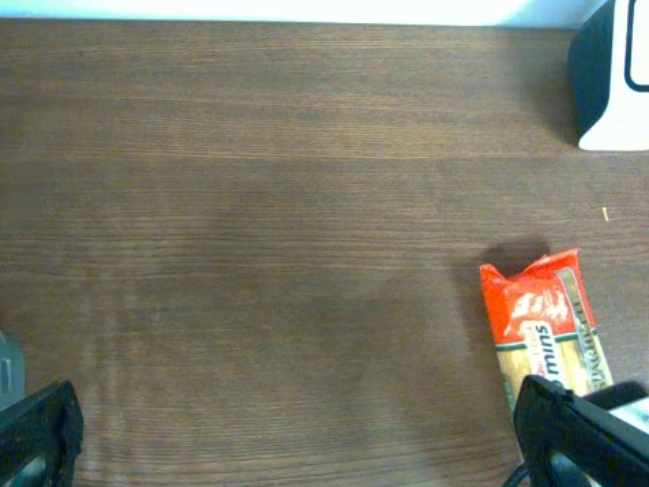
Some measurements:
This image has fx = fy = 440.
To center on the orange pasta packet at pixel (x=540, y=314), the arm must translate right.
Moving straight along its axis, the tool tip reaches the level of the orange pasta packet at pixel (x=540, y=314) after 20 centimetres.
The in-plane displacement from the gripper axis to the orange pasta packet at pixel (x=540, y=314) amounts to 18 centimetres to the right and 12 centimetres down.
